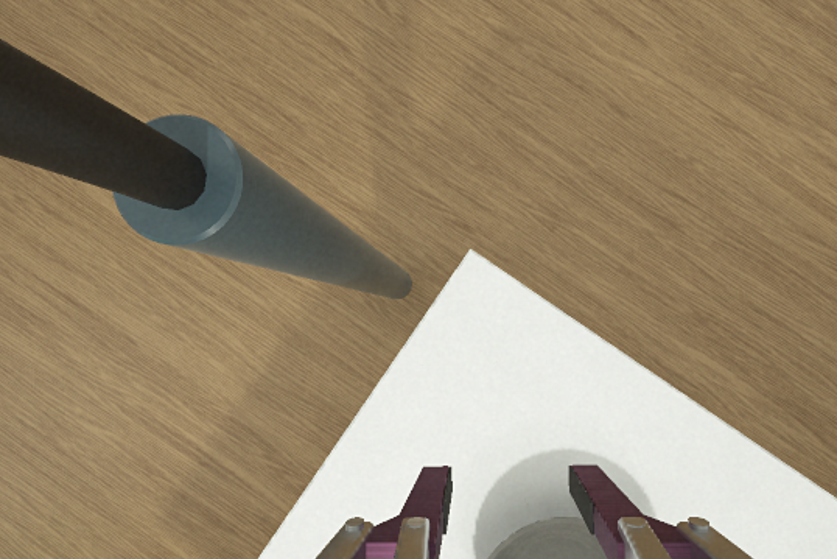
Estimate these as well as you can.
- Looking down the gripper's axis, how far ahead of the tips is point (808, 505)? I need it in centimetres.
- Around 16.1 centimetres.
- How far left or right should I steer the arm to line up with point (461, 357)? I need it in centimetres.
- Left by 2.3 centimetres.
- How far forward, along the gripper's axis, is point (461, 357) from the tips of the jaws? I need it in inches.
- Around 6.0 inches.
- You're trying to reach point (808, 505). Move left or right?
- Right.
